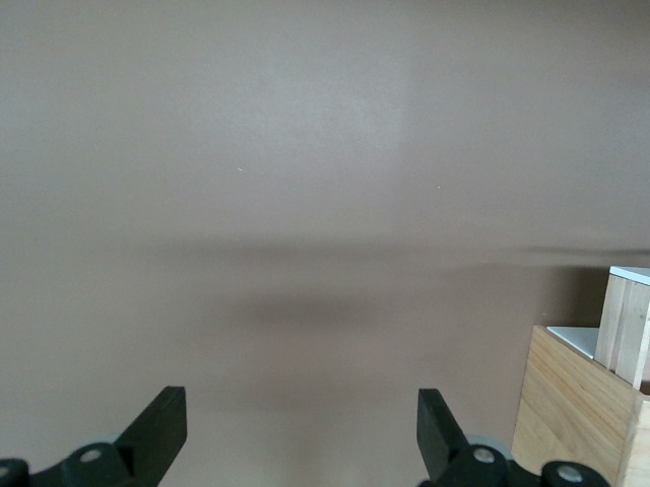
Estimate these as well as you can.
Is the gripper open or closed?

The gripper is open.

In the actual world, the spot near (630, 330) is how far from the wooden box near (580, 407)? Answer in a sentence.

The spot near (630, 330) and the wooden box near (580, 407) sit about 12.2 centimeters from each other.

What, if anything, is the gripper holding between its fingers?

Nothing

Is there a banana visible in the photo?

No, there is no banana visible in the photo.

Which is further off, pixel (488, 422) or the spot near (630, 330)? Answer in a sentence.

Comparing how far pixel (488, 422) and the spot near (630, 330) are from the camera, the farther is pixel (488, 422).

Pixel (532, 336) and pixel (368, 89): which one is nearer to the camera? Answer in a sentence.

Between pixel (368, 89) and pixel (532, 336), the nearer to the camera turns out to be pixel (368, 89).

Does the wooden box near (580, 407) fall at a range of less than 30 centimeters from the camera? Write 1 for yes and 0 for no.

0

